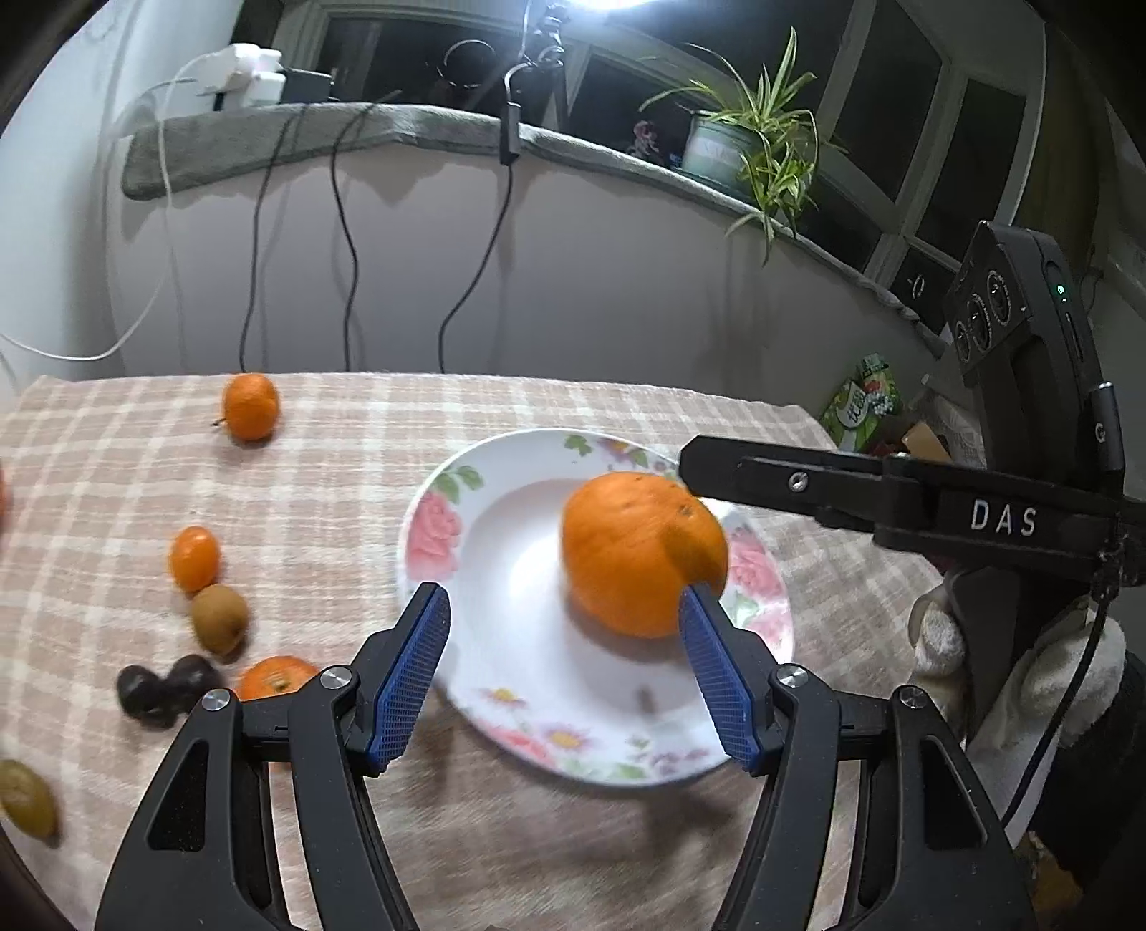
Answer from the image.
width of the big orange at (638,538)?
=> 6.4 centimeters
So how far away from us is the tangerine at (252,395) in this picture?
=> 19.1 centimeters
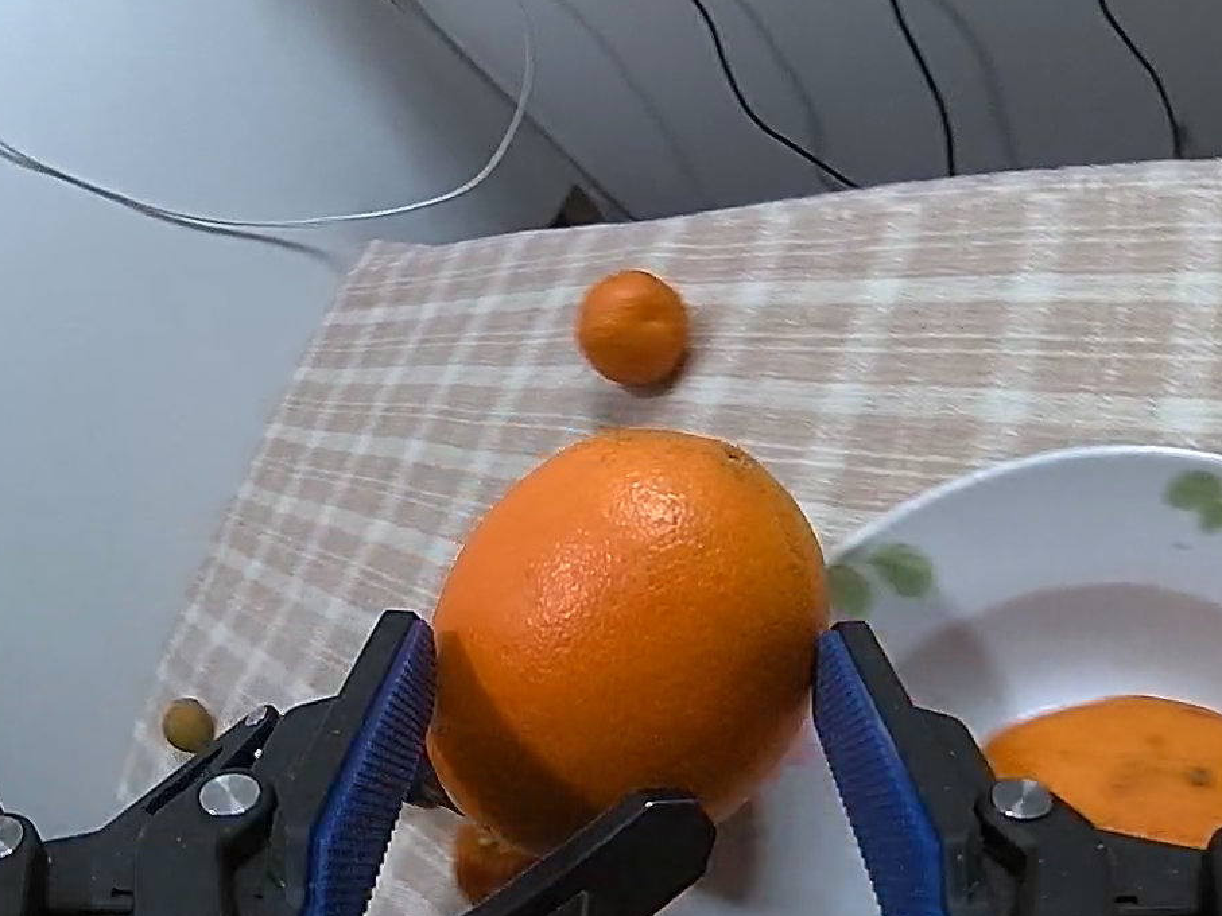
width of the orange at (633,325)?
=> 3.7 centimeters
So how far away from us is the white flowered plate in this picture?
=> 15.4 centimeters
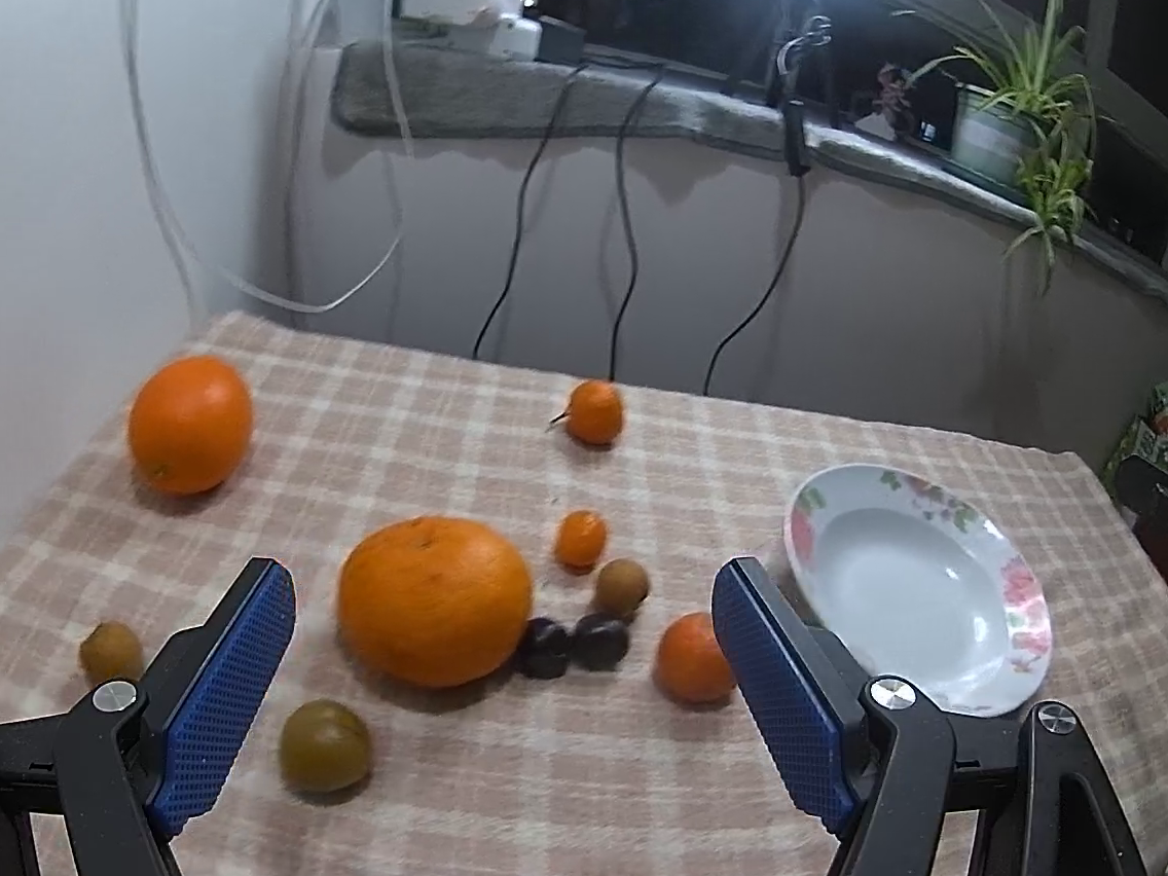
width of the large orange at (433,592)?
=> 7.1 centimeters
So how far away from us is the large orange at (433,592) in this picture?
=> 20.7 centimeters
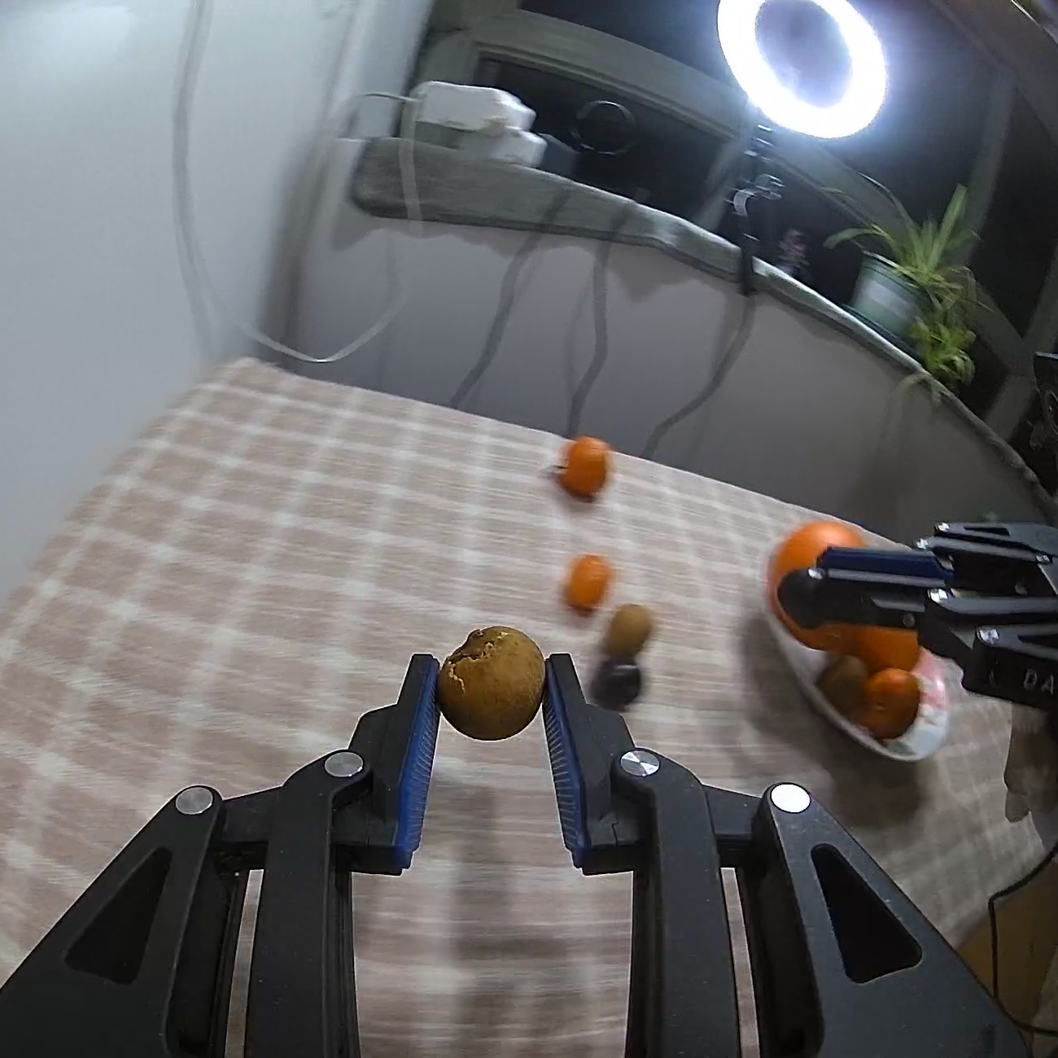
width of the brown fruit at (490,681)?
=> 2.4 centimeters
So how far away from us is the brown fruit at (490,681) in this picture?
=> 10.5 centimeters
